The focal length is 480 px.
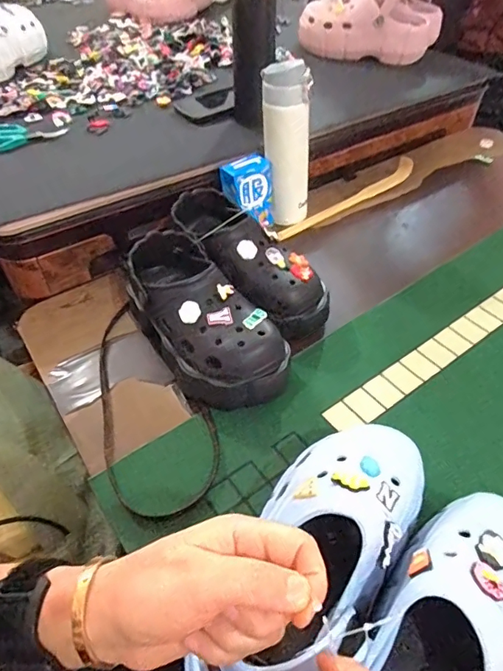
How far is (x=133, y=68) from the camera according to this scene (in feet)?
2.951

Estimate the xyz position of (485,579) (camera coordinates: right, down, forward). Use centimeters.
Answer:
(15.1, 15.9, 31.3)

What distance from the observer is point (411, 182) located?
84.2 centimetres

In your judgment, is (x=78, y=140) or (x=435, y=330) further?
(x=78, y=140)

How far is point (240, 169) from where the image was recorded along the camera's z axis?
0.685 m

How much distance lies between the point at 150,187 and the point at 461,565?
22.48 inches

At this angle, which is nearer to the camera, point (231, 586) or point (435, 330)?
point (231, 586)

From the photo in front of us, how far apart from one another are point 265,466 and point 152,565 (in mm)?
248

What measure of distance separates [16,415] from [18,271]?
20.0cm

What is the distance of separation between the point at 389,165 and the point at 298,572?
2.770 feet

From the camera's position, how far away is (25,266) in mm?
631

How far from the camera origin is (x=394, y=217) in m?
0.775

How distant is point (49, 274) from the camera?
657 millimetres

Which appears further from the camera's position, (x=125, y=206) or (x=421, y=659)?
(x=125, y=206)

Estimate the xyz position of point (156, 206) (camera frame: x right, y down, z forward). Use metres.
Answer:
(-0.133, -0.181, 0.679)

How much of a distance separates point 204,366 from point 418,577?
0.901 feet

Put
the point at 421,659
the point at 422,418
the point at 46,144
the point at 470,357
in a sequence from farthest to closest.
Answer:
the point at 46,144, the point at 470,357, the point at 422,418, the point at 421,659

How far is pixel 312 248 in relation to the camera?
703mm

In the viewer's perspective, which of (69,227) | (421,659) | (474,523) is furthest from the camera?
(69,227)

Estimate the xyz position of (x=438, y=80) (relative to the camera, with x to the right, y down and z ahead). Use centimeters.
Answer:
(34.8, -47.4, 89.8)

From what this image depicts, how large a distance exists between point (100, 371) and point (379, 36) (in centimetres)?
82.9

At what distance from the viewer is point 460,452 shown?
1.604ft

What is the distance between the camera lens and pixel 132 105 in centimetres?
82.5
